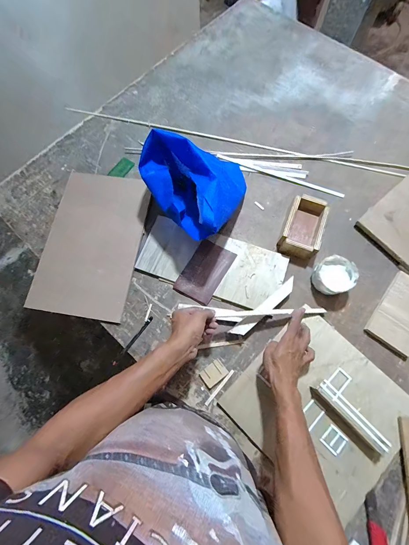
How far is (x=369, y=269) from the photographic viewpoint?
2.121ft

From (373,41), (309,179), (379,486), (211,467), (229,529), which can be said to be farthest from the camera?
(373,41)

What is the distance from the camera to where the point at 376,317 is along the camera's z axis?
61.0 centimetres

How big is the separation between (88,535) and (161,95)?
100.0 centimetres

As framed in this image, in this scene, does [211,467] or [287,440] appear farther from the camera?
[287,440]

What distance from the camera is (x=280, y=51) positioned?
882 mm

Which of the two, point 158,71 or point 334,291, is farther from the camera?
point 158,71

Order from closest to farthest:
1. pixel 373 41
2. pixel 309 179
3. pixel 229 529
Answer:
pixel 229 529 < pixel 309 179 < pixel 373 41

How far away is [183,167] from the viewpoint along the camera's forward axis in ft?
1.955

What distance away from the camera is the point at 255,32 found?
0.903 metres

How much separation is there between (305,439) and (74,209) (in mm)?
727

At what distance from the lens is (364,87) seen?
809 millimetres

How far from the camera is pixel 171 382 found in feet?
1.899

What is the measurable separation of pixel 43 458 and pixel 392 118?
1.132 m

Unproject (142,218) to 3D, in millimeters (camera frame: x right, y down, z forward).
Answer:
(-170, -149, 694)

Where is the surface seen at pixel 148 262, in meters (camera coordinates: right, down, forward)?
(-0.144, -0.027, 0.652)

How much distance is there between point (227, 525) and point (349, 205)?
0.735m

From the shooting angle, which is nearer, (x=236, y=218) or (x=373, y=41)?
(x=236, y=218)

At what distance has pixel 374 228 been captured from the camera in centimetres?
66.2

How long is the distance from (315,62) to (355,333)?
2.969ft

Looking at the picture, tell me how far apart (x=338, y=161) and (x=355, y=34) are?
100.7 cm

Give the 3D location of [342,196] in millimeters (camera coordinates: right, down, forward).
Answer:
(385, -212, 703)

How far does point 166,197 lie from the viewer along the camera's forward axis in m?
0.562
